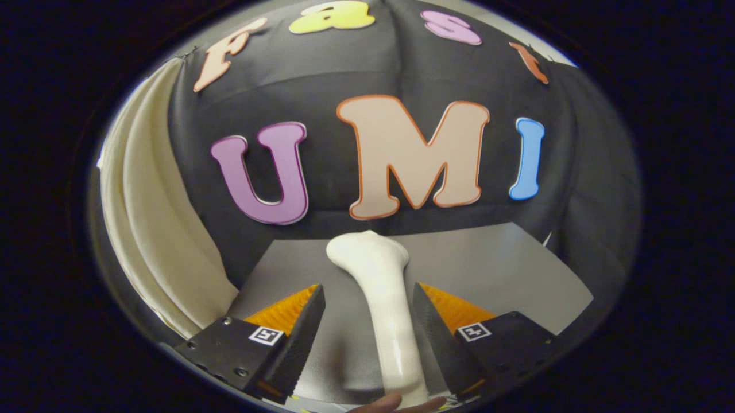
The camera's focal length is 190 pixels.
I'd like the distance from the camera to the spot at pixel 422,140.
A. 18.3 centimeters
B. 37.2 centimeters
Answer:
B
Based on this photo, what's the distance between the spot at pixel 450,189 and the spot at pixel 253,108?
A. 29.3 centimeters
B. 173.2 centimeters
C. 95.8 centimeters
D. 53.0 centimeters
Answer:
D
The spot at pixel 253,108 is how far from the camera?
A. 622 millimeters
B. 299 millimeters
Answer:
B
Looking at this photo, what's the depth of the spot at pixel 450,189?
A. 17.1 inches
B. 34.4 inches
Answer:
A
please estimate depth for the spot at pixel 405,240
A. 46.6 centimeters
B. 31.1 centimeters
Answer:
B
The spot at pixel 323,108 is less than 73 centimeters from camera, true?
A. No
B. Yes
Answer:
B
